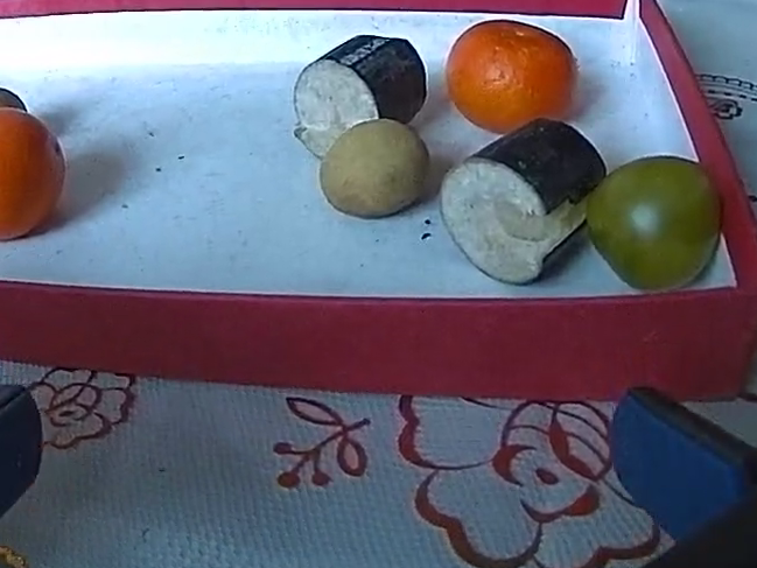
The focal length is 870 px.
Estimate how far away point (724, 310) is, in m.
0.17
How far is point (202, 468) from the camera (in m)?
0.18
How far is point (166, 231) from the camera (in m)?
0.26
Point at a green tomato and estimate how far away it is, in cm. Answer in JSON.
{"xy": [653, 222], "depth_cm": 20.4}
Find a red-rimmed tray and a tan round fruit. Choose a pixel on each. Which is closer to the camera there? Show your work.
Red-rimmed tray: at (237, 336), depth ≈ 19.0 cm
Tan round fruit: at (373, 169), depth ≈ 24.3 cm
Comparison: 19.0 < 24.3
Answer: red-rimmed tray
